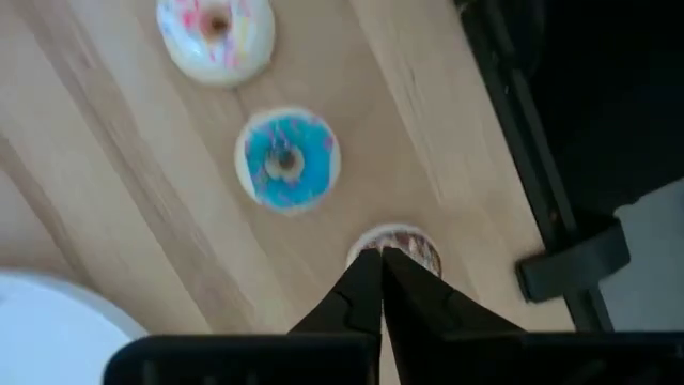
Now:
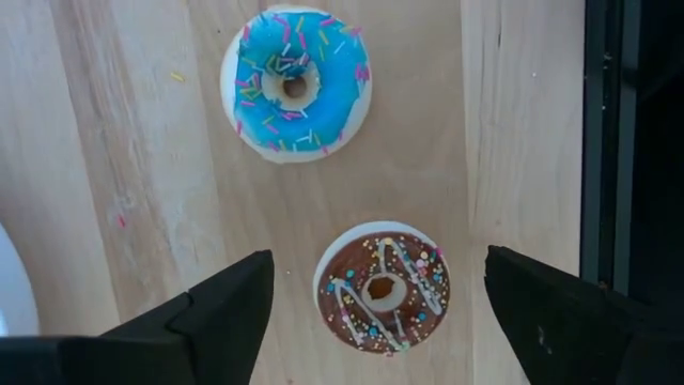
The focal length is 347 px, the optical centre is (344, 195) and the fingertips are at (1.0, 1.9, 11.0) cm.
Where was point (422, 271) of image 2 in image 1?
[415, 252]
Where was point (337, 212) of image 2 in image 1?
[345, 230]
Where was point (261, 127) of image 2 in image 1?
[277, 198]
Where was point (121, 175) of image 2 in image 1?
[195, 259]
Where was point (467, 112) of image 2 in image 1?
[409, 132]
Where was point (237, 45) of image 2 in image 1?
[243, 153]
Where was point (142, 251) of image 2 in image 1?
[226, 303]
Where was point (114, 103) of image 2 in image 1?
[175, 216]
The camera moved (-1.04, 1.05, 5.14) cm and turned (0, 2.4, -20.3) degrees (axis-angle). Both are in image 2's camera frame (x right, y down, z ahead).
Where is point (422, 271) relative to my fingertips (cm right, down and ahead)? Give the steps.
Same point in image 1: (415, 252)
Lens distortion: small
Without the rotation = (415, 252) rotated by (0, -2.4, 20.3) degrees = (376, 270)
Shift in x = 376 - 422 = -46 px
Pixels from centre = 376 - 344 = 32 px
Depth = (focal length * move right - pixels from centre * move ahead) / shift = (347 * (-1.04) - 32 * 5.14) / (-46) = (-360.88 - 164.48) / (-46) = -525.36 / (-46) = 11.4 cm
Right of the camera = (x - centre x) * depth / focal length = (422 - 344) * 11.4 / 347 = 2.6 cm
Down from the camera = (y - centre y) * depth / focal length = (271 - 195) * 11.4 / 347 = 2.5 cm
From the fingertips = (right, down, depth) - fingertips = (2.6, 2.5, 11.4) - (1.0, 1.9, 11.0) = (1.6, 0.6, 0.4) cm
Between the fingers? yes
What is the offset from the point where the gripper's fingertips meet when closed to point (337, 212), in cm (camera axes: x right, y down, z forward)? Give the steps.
Same point in image 1: (345, 230)
Lens distortion: small
Without the rotation = (345, 230) rotated by (0, -2.4, 20.3) degrees = (319, 226)
Shift in x = 319 - 337 = -18 px
Pixels from centre = 319 - 344 = -25 px
Depth = (focal length * move right - pixels from centre * move ahead) / shift = (347 * (-1.04) - (-25) * 5.14) / (-18) = (-360.88 - (-128.5)) / (-18) = -232.38 / (-18) = 12.9 cm
Right of the camera = (x - centre x) * depth / focal length = (337 - 344) * 12.9 / 347 = -0.3 cm
Down from the camera = (y - centre y) * depth / focal length = (212 - 195) * 12.9 / 347 = 0.6 cm
From the fingertips = (right, down, depth) - fingertips = (-0.3, 0.6, 12.9) - (1.0, 1.9, 11.0) = (-1.3, -1.3, 1.9) cm
Between the fingers? no
